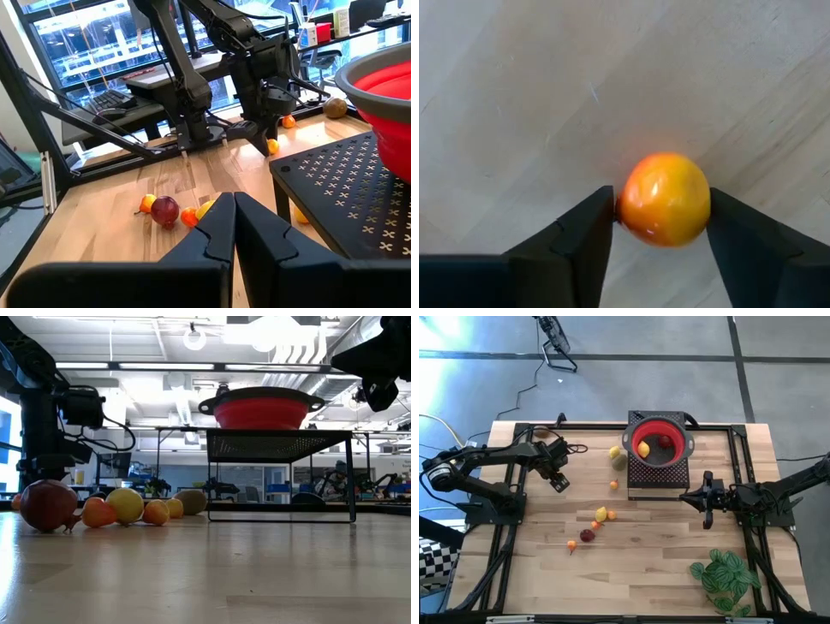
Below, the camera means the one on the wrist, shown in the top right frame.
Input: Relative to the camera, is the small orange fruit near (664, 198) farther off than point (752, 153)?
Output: no
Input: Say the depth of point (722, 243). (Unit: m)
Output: about 0.086 m
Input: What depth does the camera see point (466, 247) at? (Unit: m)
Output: about 0.122 m
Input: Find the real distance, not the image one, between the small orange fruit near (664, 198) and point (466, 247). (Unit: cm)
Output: about 9.4 cm
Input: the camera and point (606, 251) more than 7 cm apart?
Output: yes
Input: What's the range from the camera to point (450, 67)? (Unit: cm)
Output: about 10.5 cm
